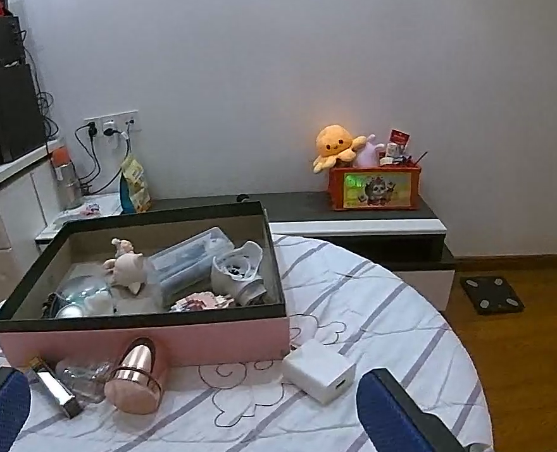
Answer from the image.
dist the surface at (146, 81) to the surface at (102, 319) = 1.330 m
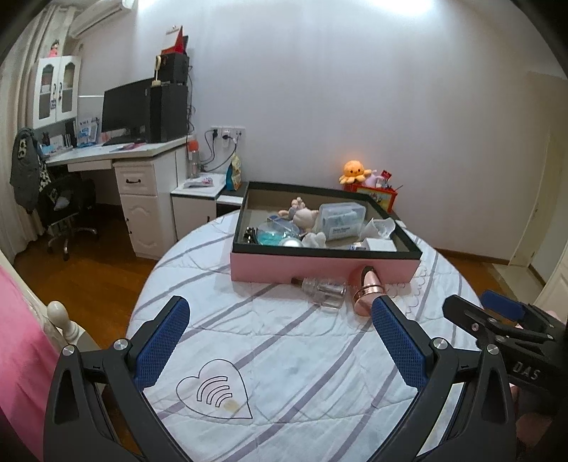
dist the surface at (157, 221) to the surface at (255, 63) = 1.183 m
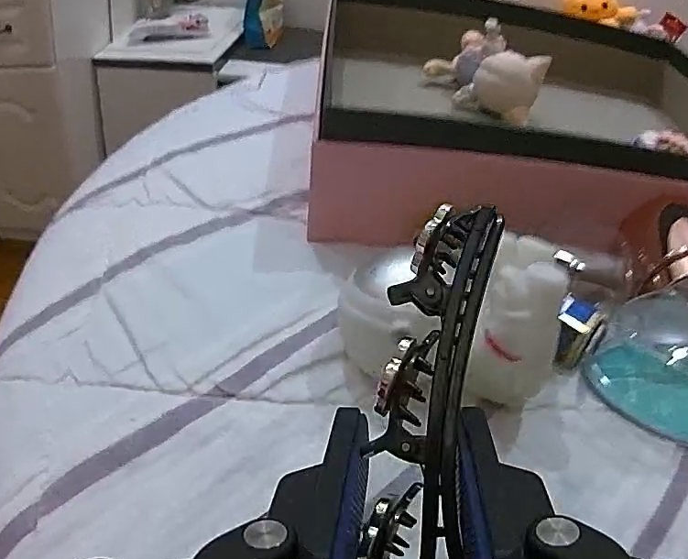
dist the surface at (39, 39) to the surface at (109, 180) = 0.942 m
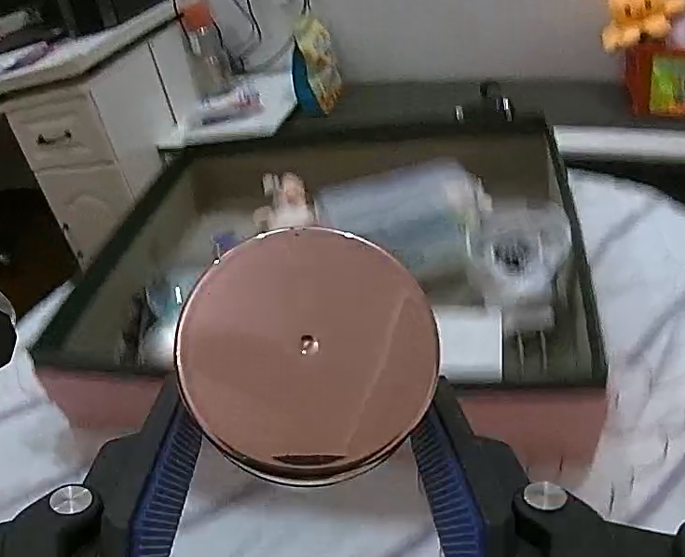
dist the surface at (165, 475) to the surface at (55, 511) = 0.021 m
